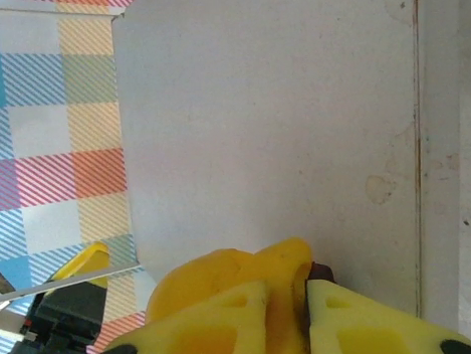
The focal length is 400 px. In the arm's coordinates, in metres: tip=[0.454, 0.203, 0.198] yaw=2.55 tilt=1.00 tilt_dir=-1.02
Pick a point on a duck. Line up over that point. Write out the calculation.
Duck: pixel (235, 274)
Going straight down, the gripper lands at: (286, 301)
Offset right in the picture: about -0.015 m
Offset up in the picture: about 0.003 m
Picture right, in the arm's axes = (cos(yaw), sin(yaw)) = (cos(2.55), sin(2.55)) = (-0.830, 0.558)
Picture up, in the arm's axes = (-sin(yaw), cos(yaw)) = (-0.558, -0.830)
Move = offset right * picture right + offset up * picture up = -0.015 * (-0.830, 0.558) + 0.003 * (-0.558, -0.830) = (0.011, -0.011) m
Target = tip + move = (0.454, 0.203) + (0.011, -0.011) = (0.465, 0.192) m
Distance to move = sqrt(0.011^2 + (-0.011)^2) = 0.016 m
Lined up before moving (within 0.02 m)? 0.016 < 0.02, so yes
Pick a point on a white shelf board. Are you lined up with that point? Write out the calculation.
White shelf board: pixel (265, 91)
Going straight down, the gripper lands at: (286, 301)
Offset right in the picture: about -0.038 m
Offset up in the picture: about 0.051 m
Picture right, in the arm's axes = (cos(yaw), sin(yaw)) = (cos(2.55), sin(2.55)) = (-0.830, 0.558)
Picture up, in the arm's axes = (-sin(yaw), cos(yaw)) = (-0.558, -0.830)
Move = offset right * picture right + offset up * picture up = -0.038 * (-0.830, 0.558) + 0.051 * (-0.558, -0.830) = (0.003, -0.064) m
Target = tip + move = (0.454, 0.203) + (0.003, -0.064) = (0.457, 0.139) m
Distance to move = sqrt(0.003^2 + (-0.064)^2) = 0.064 m
Lined up (within 0.02 m)? 0.064 >= 0.02, so no
